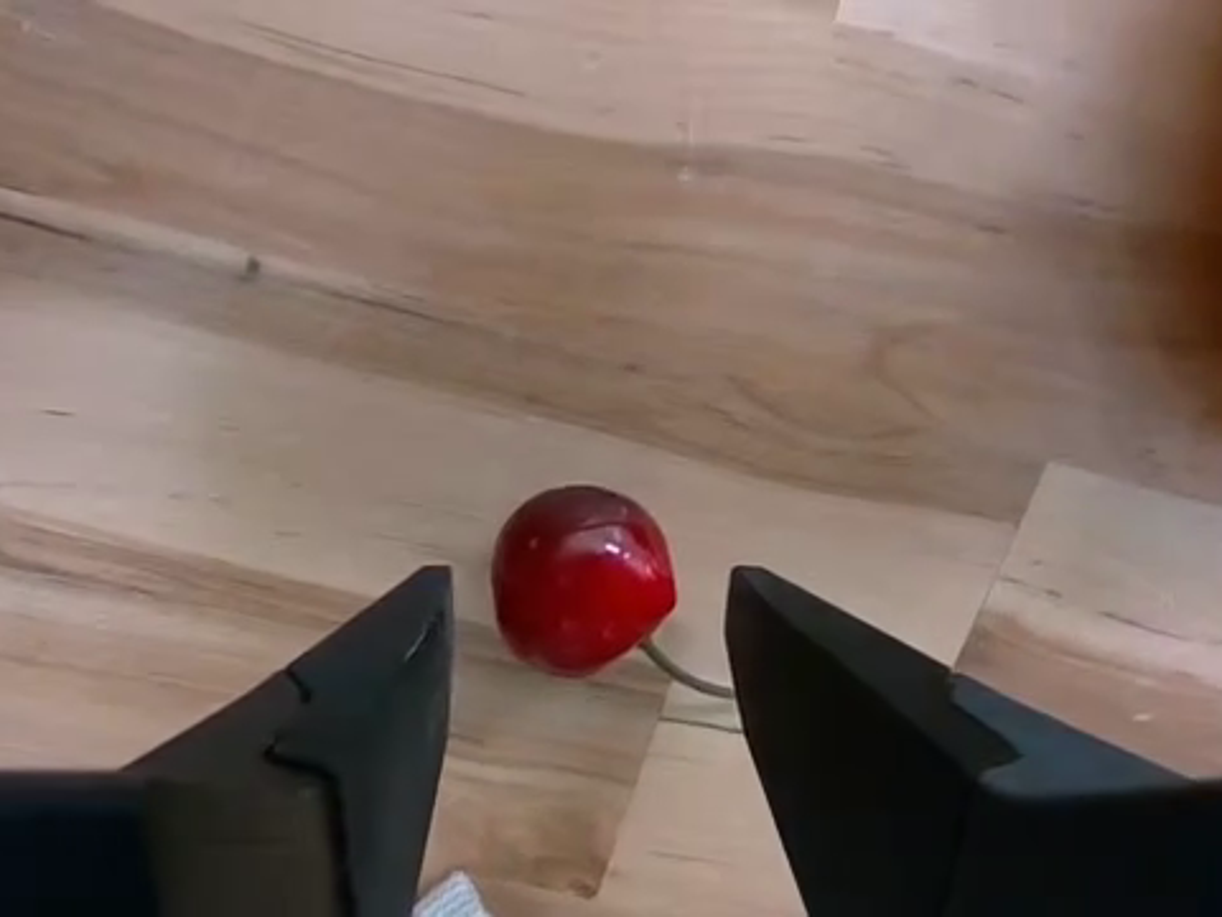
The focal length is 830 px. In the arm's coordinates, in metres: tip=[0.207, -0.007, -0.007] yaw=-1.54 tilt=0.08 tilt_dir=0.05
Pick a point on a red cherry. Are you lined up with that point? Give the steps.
Red cherry: at (584, 587)
Where the gripper would land: (606, 609)
Error right in the picture ≈ -0.003 m
Error up in the picture ≈ 0.004 m
Picture right, in the arm's axes = (cos(yaw), sin(yaw)) = (cos(-1.54), sin(-1.54)) = (0.031, -1.000)
Picture up, in the arm's axes = (-sin(yaw), cos(yaw)) = (1.000, 0.031)
Move = error right × picture right + error up × picture up = -0.003 × (0.031, -1.000) + 0.004 × (1.000, 0.031) = (0.004, 0.003) m
Target = tip + move = (0.207, -0.007) + (0.004, 0.003) = (0.211, -0.004) m
Distance to move = √(0.004² + 0.003²) = 0.005 m
Lined up (within 0.02 m)? 0.005 < 0.02, so yes
